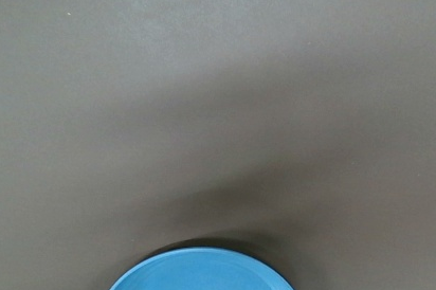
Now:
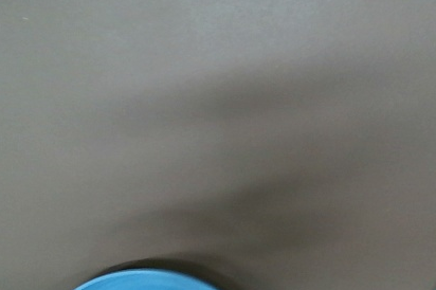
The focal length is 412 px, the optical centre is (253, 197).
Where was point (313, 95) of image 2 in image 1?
[343, 70]
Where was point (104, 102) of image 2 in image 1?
[146, 91]
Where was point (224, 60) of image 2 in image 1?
[258, 43]
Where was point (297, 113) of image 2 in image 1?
[329, 88]
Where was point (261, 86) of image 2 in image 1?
[294, 65]
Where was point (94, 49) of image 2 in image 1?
[135, 41]
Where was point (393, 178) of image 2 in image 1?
[421, 144]
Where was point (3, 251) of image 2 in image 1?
[56, 242]
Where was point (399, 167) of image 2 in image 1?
[427, 133]
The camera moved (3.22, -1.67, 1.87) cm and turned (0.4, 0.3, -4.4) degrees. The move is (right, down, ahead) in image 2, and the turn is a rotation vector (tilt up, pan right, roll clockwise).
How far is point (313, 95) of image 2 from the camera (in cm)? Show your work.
Same point in image 1: (343, 70)
Lens distortion: small
With the camera's turn undone = (343, 70) rotated by (-0.4, -0.3, 4.4) degrees = (350, 80)
Shift in x = 350 - 313 = 37 px
Pixels from centre = 350 - 253 = 97 px
Depth = (focal length * move right - pixels from centre * move ahead) / shift = (412 * 3.22 - 97 * 1.87) / 37 = (1326.64 - 181.39) / 37 = 1145.25 / 37 = 31.0 cm
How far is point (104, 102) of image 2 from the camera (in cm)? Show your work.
Same point in image 1: (146, 91)
Lens distortion: small
With the camera's turn undone = (146, 91) rotated by (-0.4, -0.3, 4.4) degrees = (152, 86)
Shift in x = 152 - 104 = 48 px
Pixels from centre = 152 - 253 = -101 px
Depth = (focal length * move right - pixels from centre * move ahead) / shift = (412 * 3.22 - (-101) * 1.87) / 48 = (1326.64 - (-188.87)) / 48 = 1515.51 / 48 = 31.6 cm
